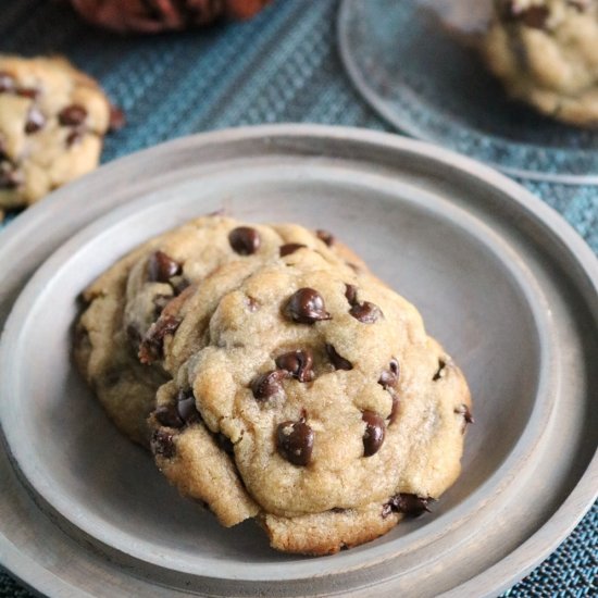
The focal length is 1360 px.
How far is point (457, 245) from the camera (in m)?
0.387
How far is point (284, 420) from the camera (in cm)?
32.1
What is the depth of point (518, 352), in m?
0.362
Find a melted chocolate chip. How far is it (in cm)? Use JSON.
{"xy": [157, 338], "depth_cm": 33.7}
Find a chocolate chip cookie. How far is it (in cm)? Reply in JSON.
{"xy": [307, 401], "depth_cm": 32.3}
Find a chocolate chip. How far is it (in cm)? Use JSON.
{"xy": [295, 441], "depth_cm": 31.5}
